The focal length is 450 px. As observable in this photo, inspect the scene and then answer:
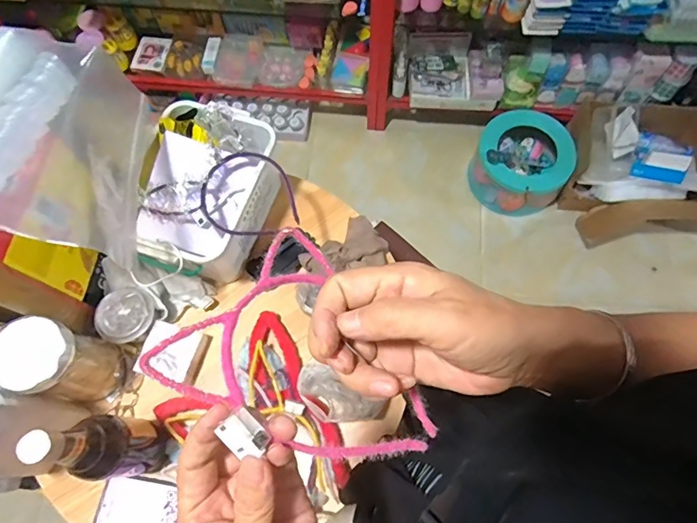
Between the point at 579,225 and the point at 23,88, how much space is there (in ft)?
4.873

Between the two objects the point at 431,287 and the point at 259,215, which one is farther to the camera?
the point at 259,215

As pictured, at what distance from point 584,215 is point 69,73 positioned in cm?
142.7

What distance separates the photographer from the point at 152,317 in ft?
2.106

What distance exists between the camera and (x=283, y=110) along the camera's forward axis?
1.571 m

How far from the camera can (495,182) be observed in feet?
4.494

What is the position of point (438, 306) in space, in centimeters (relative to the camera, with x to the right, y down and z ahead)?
(4.5, 2.2, 22.4)

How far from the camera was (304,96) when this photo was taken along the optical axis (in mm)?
1500

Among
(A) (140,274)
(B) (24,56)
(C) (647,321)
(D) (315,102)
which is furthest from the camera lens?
(D) (315,102)

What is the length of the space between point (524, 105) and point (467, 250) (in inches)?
19.49

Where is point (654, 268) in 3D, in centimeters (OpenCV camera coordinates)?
(91.7, 2.2, 135.3)

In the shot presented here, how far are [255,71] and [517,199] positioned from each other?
930 millimetres

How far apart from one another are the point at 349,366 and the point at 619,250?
1411 millimetres

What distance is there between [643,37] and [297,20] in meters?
0.989

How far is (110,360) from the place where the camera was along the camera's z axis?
62.6 cm

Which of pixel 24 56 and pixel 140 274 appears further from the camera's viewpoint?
pixel 140 274

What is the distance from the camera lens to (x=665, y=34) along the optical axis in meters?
1.138

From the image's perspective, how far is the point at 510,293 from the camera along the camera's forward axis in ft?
4.464

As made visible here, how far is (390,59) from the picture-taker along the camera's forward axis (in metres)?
1.312

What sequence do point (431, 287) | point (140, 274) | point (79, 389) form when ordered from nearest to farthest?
point (431, 287)
point (79, 389)
point (140, 274)

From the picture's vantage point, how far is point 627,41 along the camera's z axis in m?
1.187

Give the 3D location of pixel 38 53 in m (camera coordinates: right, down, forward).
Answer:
(-0.321, -0.215, 0.467)

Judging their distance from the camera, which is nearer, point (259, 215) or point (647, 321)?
point (647, 321)
